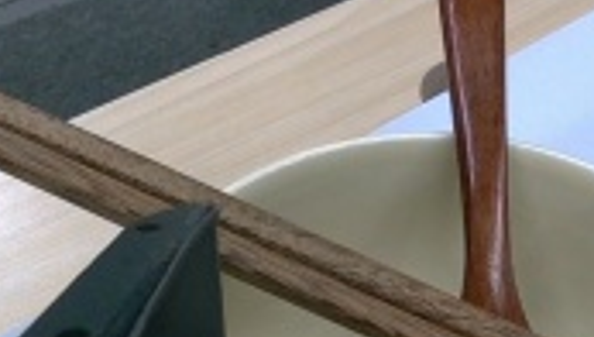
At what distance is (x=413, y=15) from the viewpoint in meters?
0.337

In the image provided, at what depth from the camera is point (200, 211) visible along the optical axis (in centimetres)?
9.5

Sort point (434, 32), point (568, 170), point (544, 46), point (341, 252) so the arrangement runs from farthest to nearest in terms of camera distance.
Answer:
point (434, 32) > point (544, 46) > point (568, 170) > point (341, 252)

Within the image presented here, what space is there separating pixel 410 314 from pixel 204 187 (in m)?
0.038

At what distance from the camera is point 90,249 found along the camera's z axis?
0.253m

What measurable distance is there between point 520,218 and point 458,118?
2.7 centimetres

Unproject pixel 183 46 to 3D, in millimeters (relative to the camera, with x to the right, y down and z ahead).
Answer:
(-197, -217, 1380)

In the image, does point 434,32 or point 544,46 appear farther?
point 434,32

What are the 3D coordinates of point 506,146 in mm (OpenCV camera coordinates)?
(42, -4, 144)

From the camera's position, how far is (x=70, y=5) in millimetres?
1481

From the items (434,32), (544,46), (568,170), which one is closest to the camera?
(568,170)

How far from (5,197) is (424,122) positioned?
0.480 feet

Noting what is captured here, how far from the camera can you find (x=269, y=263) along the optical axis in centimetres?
11.3

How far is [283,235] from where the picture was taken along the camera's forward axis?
0.378 feet

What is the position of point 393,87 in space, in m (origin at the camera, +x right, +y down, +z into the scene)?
(0.040, -0.033, 0.303)

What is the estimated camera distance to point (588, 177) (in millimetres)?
143

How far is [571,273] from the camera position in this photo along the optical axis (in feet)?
0.498

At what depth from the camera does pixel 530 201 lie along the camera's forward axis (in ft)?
0.495

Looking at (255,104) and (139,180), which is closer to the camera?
(139,180)

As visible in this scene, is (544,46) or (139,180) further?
(544,46)

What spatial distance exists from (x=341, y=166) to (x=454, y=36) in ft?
0.115

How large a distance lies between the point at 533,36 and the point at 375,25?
71mm
